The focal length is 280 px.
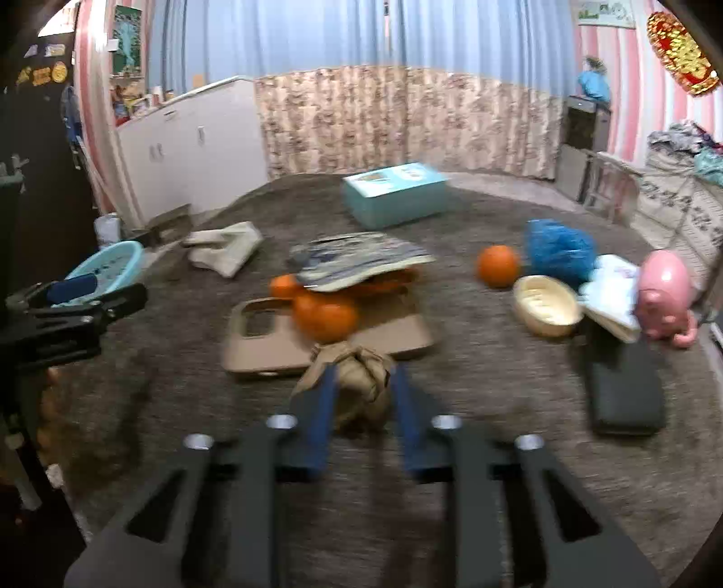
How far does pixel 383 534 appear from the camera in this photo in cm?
9.4

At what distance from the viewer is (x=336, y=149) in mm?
2060

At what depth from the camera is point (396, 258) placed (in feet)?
0.644

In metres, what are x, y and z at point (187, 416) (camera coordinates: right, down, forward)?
(-0.117, 0.079, 0.148)

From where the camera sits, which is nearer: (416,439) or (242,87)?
(416,439)

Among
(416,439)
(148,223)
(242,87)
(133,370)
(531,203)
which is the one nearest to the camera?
(416,439)

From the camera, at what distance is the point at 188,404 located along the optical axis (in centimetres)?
15.5

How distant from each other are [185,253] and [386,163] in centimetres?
220.2

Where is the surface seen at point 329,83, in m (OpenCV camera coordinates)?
(-0.255, -1.643, 1.677)

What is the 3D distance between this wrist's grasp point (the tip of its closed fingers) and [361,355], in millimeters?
10

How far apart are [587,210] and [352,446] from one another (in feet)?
8.769

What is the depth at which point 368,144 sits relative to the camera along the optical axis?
6.738 ft

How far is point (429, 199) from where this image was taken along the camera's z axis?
1.031ft

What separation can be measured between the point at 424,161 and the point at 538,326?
7.821 ft

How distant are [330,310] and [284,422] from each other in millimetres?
110

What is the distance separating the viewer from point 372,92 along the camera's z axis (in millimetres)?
1753

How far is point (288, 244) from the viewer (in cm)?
30.0

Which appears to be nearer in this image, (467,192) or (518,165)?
(467,192)

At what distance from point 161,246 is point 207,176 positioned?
561 mm

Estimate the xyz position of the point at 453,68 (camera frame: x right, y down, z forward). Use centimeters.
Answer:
(74.3, -187.9, 161.7)

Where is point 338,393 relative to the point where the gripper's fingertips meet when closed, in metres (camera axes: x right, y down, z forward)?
(-0.013, 0.010, 0.001)

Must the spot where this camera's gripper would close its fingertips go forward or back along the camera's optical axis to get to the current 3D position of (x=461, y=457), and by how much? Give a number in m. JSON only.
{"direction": "back", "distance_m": 0.068}

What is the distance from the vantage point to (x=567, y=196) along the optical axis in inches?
78.27

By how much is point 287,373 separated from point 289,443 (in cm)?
10.6

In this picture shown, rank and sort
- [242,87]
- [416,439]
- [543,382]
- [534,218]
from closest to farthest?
[416,439] < [543,382] < [534,218] < [242,87]

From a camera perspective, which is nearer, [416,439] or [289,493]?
[416,439]

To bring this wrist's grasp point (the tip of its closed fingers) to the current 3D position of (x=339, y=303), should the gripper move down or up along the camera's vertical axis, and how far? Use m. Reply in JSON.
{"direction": "up", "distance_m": 0.033}
